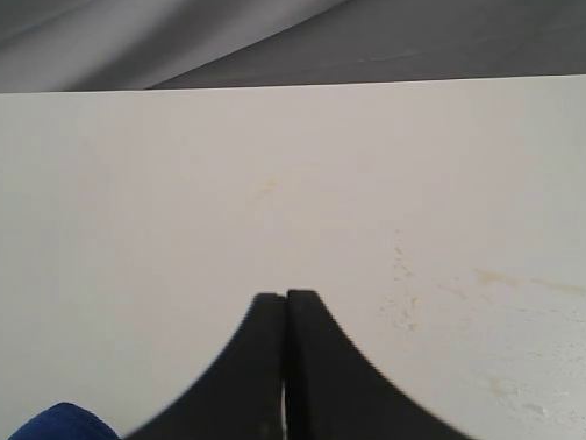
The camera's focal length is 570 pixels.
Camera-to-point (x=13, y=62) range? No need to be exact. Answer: 116 cm
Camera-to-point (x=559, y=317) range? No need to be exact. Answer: 36 cm
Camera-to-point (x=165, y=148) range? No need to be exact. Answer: 56 cm
